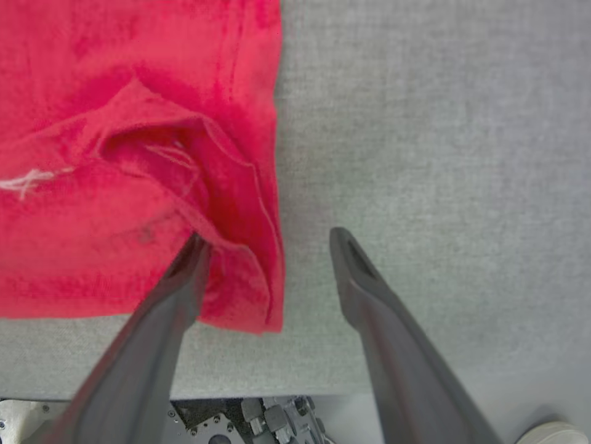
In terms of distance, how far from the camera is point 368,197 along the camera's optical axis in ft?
0.371

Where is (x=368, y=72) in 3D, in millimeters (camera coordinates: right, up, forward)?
(25, 52, 106)

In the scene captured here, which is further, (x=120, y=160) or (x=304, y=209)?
(x=304, y=209)

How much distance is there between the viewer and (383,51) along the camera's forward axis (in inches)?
4.15

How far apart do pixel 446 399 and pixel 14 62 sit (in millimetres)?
152

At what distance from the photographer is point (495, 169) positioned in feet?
0.383

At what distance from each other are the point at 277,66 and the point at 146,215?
2.59 inches

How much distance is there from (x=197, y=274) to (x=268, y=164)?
4.4 cm

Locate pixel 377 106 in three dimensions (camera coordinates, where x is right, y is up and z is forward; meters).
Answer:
(0.028, 0.040, 0.108)

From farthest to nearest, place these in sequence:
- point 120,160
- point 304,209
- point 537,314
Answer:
point 537,314
point 304,209
point 120,160

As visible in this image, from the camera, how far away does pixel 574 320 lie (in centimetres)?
13.7

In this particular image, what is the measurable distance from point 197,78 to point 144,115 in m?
0.021

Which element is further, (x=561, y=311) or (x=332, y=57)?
(x=561, y=311)

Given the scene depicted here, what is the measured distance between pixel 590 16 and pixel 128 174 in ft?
0.573

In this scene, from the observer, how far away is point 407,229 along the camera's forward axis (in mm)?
117

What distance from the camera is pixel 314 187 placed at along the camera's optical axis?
11.0 cm

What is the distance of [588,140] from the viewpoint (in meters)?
0.120

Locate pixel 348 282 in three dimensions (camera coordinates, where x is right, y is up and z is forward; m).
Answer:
(0.015, -0.017, 0.086)

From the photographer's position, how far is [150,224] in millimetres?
98

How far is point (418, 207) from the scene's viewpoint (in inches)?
4.57

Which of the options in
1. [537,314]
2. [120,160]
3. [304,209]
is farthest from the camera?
[537,314]
